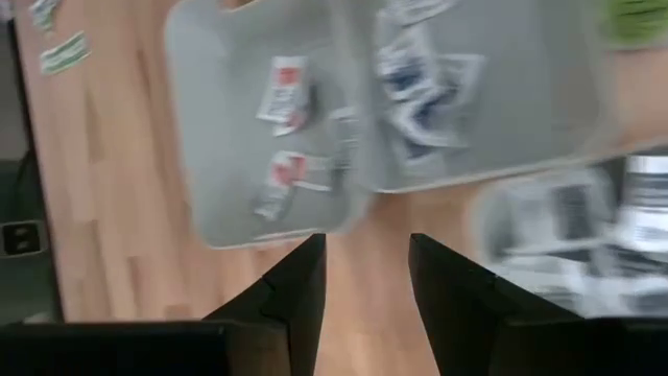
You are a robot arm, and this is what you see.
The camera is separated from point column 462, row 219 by 26.4 cm.
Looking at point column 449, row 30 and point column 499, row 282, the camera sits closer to point column 499, row 282.
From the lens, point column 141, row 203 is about 39.3 cm away.
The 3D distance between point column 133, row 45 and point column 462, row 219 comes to 41.3 cm.
